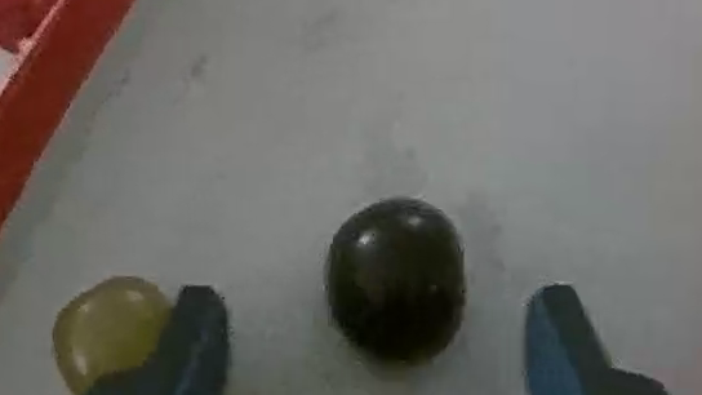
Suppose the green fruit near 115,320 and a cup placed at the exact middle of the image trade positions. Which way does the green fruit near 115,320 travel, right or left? right
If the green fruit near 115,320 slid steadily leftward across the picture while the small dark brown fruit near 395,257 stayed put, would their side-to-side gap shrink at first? no
